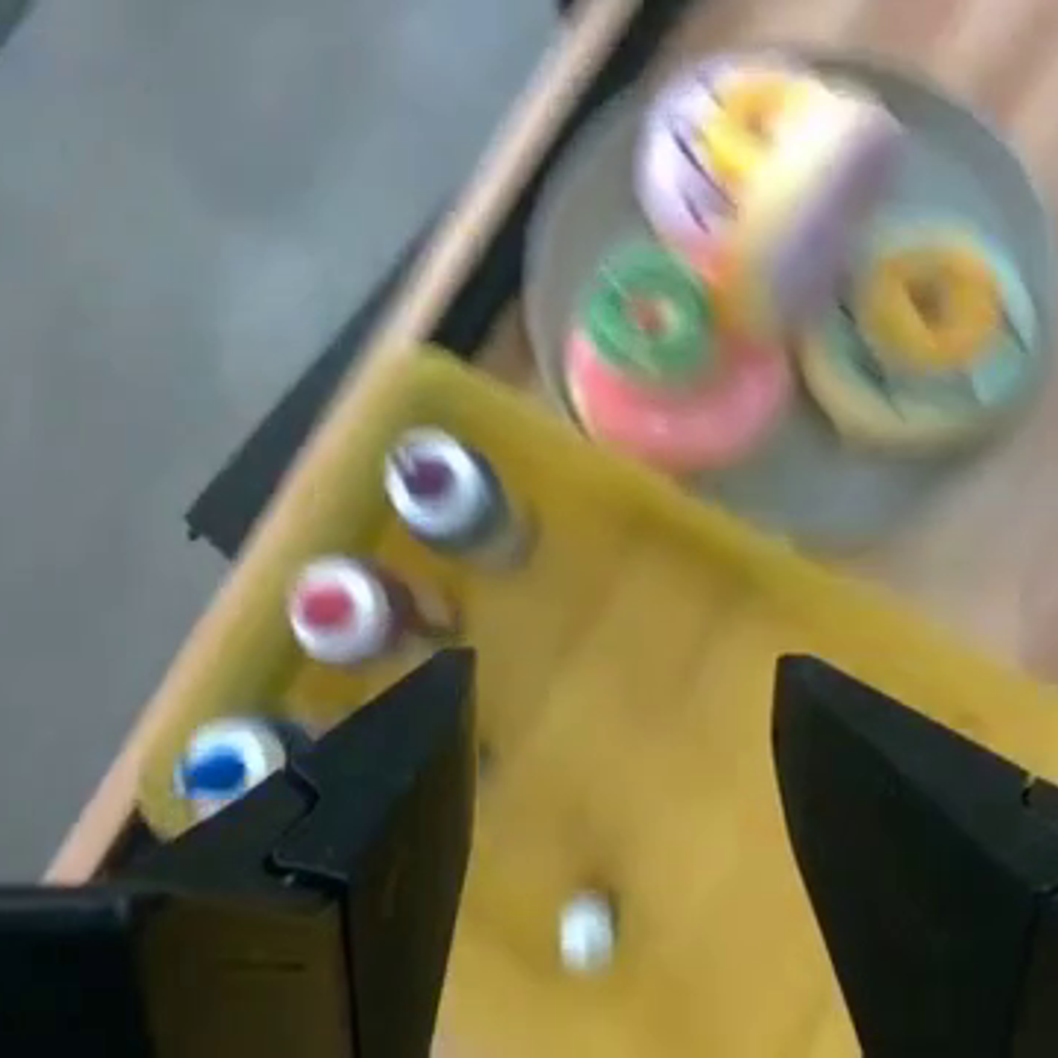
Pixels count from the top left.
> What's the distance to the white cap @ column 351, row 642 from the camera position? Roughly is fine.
28cm
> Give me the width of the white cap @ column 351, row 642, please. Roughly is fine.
3cm
